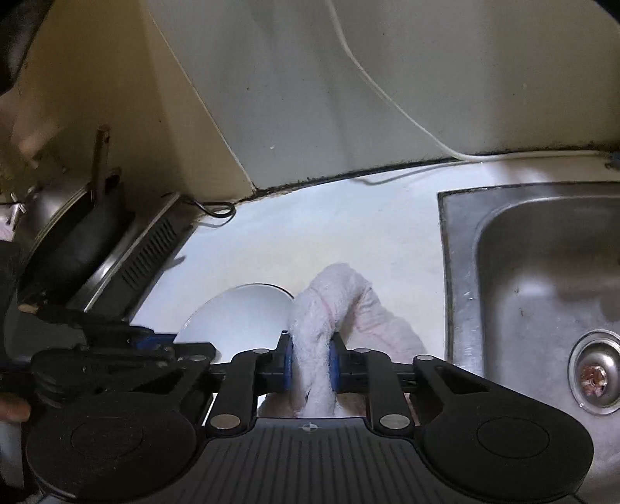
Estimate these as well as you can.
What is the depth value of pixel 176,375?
around 0.082 m
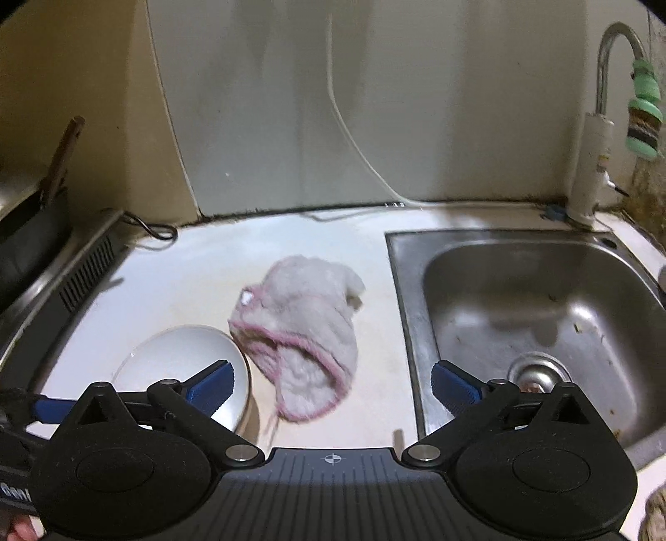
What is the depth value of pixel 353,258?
around 0.391 m
